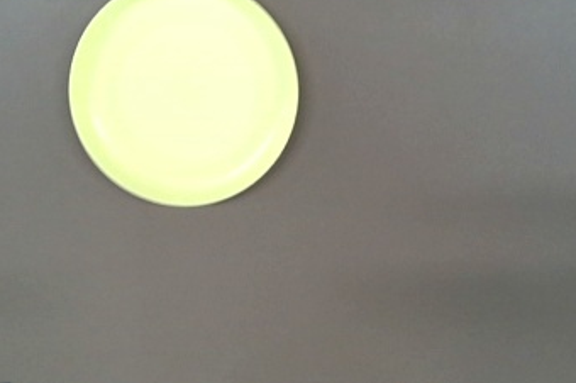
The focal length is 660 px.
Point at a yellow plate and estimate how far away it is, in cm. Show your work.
Pixel: (183, 83)
Opposite edges: (70, 90), (297, 90)
Size in pixels = 297 - 70 = 227 px
Real size ≈ 18.5 cm
Distance = focal length · real size / size in pixels = 660 · 18.5 / 227 = 53.8 cm
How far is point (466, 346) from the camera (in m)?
0.58
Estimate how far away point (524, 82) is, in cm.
54.1
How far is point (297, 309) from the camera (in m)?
0.58
